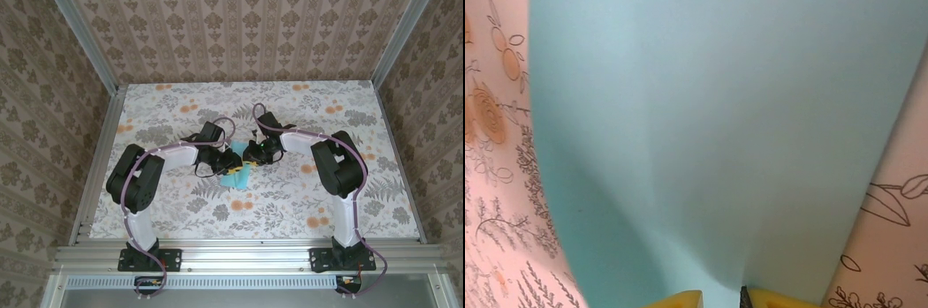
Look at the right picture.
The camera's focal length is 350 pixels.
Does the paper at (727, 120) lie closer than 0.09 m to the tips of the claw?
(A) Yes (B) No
(A)
